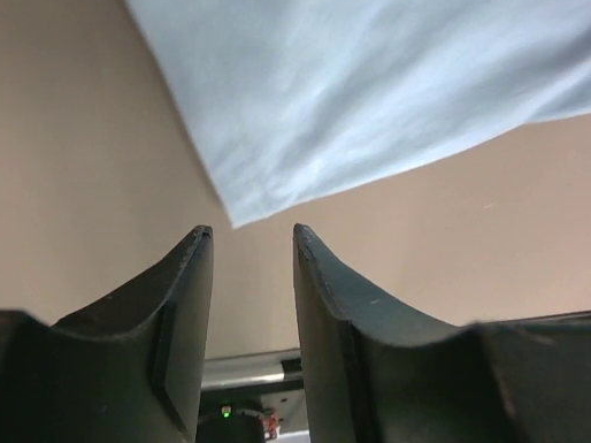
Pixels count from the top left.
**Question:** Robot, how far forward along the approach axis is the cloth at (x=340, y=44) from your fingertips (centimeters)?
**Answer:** 8.0

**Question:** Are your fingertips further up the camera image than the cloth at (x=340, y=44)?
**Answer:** no

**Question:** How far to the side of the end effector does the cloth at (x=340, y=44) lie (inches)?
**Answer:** 1.4 to the right

